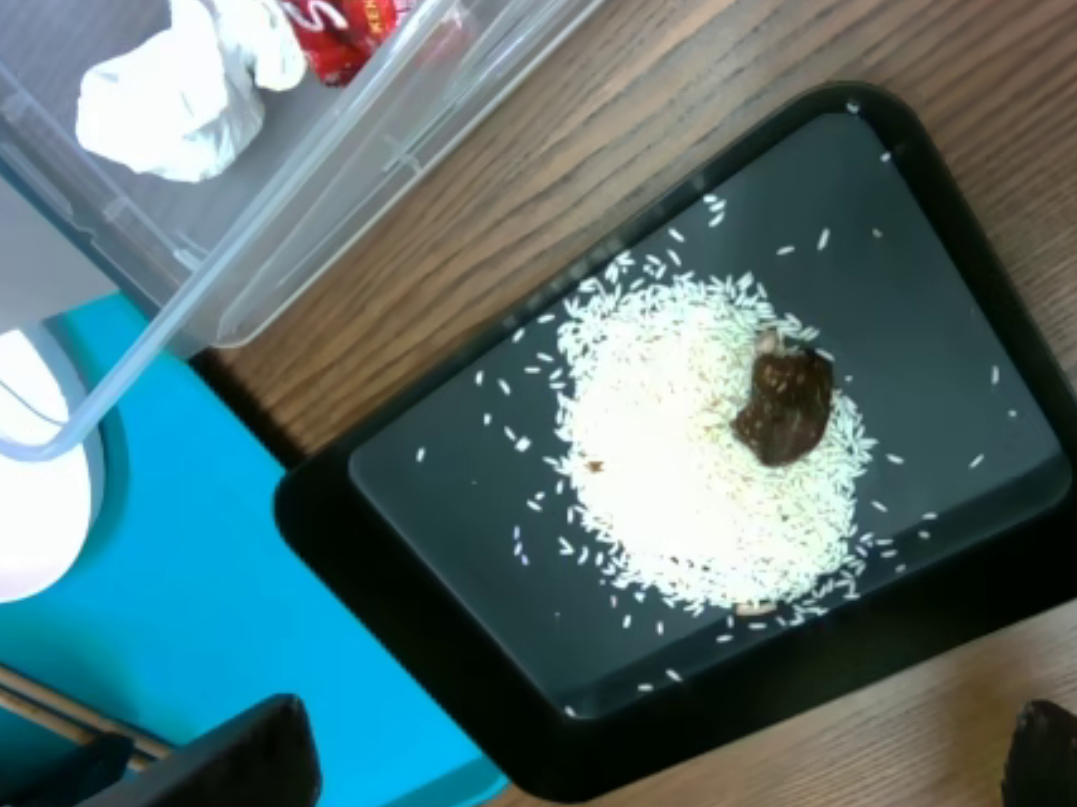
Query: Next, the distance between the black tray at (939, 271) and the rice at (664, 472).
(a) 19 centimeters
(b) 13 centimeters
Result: b
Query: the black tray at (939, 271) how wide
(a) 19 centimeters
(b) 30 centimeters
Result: a
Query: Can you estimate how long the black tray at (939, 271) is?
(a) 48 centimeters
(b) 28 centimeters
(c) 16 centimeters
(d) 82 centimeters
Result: b
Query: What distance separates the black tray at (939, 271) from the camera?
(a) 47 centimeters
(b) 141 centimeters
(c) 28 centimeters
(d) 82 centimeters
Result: c
